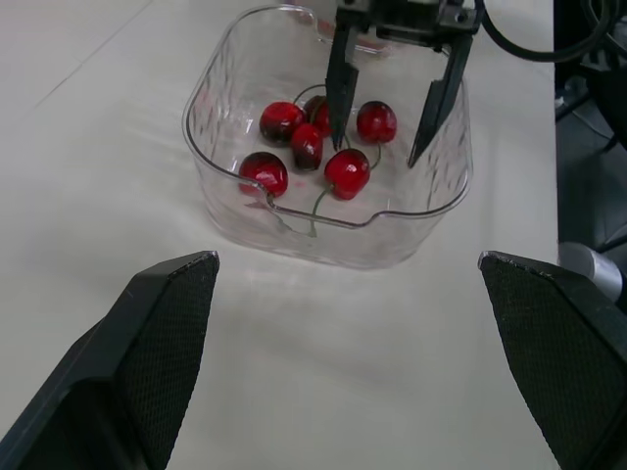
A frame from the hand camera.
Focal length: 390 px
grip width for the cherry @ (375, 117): 3.0 centimeters
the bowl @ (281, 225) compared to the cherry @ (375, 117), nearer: the bowl
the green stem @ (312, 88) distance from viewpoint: 31.5 centimeters
